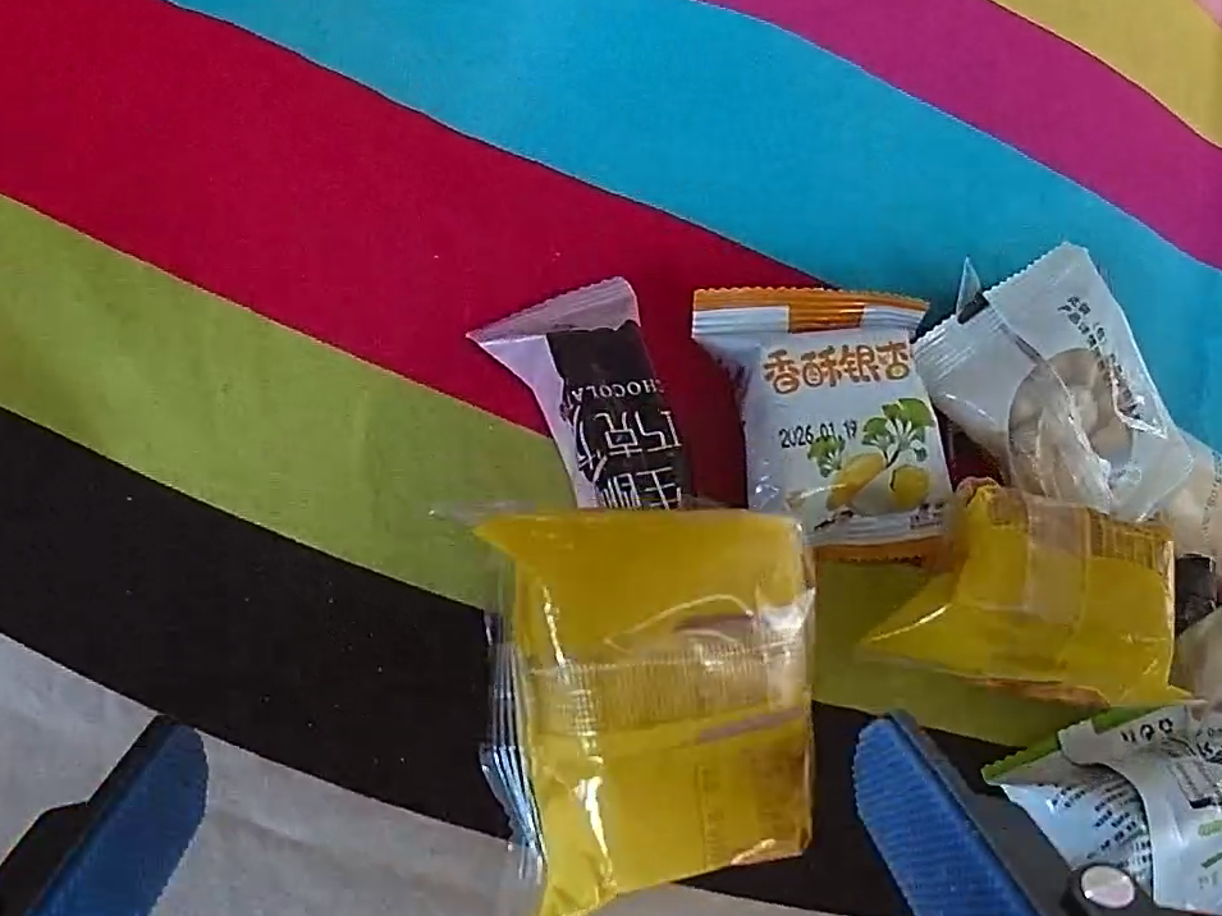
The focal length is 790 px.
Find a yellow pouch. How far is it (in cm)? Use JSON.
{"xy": [660, 633], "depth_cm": 11.7}
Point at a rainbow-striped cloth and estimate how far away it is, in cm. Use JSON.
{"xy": [35, 183], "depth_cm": 13.8}
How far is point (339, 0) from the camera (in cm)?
17.8
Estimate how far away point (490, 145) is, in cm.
18.9
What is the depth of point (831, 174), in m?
0.19
